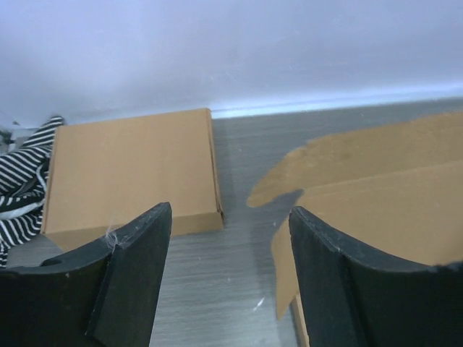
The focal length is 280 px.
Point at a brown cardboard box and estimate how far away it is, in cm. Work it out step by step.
Location: (114, 168)
Edge pixels: (49, 190), (214, 169)
Apparent size = √((214 - 49)² + (190 - 169)²) = 166 px
Actual size ≈ 25.3 cm
Distance = focal length · actual size / apparent size = 280 · 25.3 / 166 = 42.7 cm
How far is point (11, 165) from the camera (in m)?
0.46
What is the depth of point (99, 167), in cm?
43.5
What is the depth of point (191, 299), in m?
0.42
